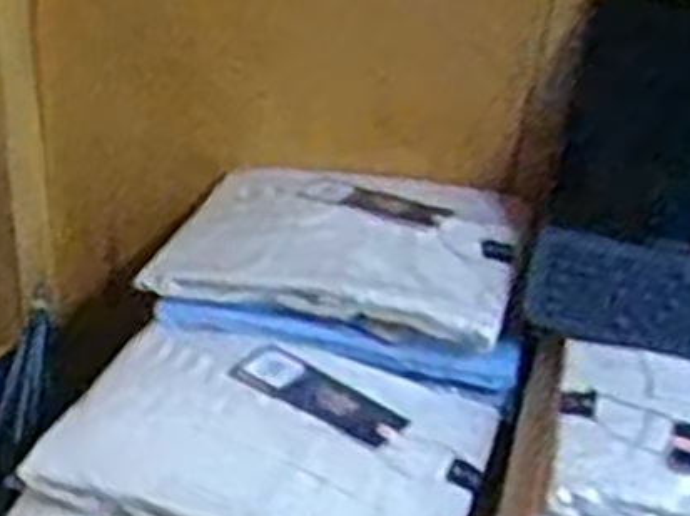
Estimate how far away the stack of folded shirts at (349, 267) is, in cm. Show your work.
Edges: (138, 272), (517, 376)
True span ~ 29.6 cm
Span in pixels = sqrt((517 - 138)**2 + (376 - 272)**2) = 393 px
Focal length ~ 1290 px
Depth = focal length * true span / span in pixels = 1290 * 29.6 / 393 = 97.2 cm
